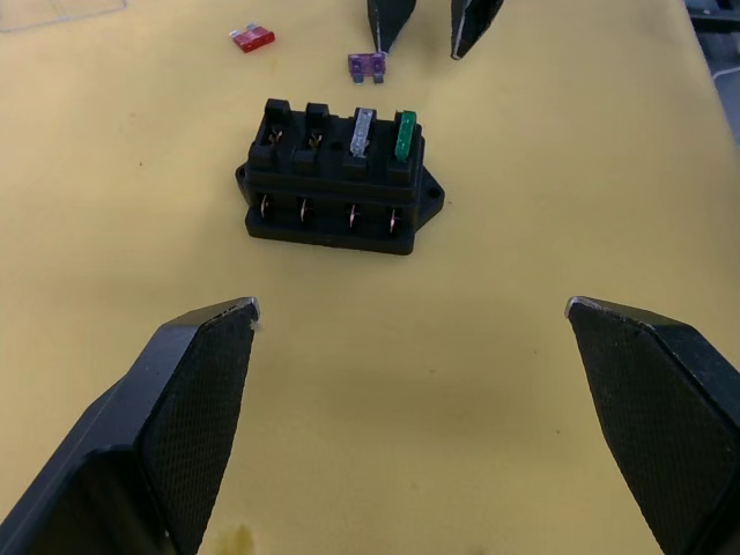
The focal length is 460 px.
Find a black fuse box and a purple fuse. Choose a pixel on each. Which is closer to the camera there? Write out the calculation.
Black fuse box: at (327, 179), depth ~ 15.3 cm
Purple fuse: at (363, 64), depth ~ 21.8 cm
Comparison: 15.3 < 21.8
Answer: black fuse box
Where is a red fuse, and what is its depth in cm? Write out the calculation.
Pixel: (250, 39)
Edges: (235, 43), (267, 31)
Size in the image = sqrt((267 - 235)**2 + (43 - 31)**2) = 34 px
Physical size ~ 1.8 cm
Distance from the camera = focal length * physical size / size in the image = 460 * 1.8 / 34 = 24.4 cm
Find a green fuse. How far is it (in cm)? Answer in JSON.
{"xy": [407, 126], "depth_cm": 15.4}
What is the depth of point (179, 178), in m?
0.184
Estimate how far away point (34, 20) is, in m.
0.236
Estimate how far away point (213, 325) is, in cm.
7.9
